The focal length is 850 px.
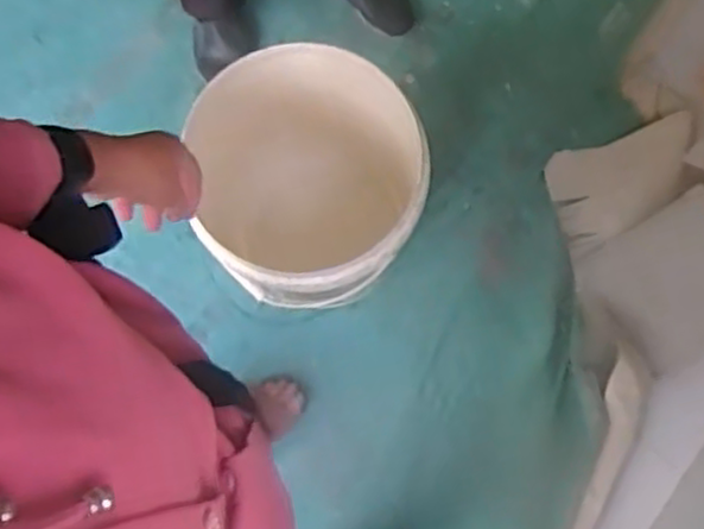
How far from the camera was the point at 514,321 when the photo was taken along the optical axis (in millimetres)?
1335

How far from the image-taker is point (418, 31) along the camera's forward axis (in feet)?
4.844

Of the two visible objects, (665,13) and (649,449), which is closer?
(649,449)

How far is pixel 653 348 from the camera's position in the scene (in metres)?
1.242

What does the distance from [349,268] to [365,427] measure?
37.2 centimetres

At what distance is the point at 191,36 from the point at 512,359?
754mm

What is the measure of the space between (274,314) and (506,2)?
26.90 inches

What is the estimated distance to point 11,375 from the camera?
0.941 ft

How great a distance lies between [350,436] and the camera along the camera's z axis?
1.314 m

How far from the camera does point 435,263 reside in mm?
1394

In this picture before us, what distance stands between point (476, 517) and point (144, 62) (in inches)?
36.15

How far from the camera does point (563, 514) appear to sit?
1.172 meters

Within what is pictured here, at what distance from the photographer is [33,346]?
0.991ft

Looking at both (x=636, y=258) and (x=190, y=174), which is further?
(x=636, y=258)

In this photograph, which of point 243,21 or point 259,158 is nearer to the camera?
point 259,158

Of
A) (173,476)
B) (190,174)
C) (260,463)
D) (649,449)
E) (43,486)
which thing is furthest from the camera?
(649,449)

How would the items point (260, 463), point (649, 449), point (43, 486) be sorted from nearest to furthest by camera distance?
point (43, 486) < point (260, 463) < point (649, 449)

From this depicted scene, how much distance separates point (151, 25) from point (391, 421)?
0.783m

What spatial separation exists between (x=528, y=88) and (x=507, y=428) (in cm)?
57.7

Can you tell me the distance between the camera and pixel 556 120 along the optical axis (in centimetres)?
142.2

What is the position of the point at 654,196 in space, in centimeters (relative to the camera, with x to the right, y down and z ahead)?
(48.4, -10.8, 132.6)

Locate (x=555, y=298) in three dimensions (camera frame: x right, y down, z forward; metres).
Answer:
(0.323, 0.055, 1.331)

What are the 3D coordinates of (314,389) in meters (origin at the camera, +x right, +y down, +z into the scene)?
(-0.058, 0.197, 1.354)
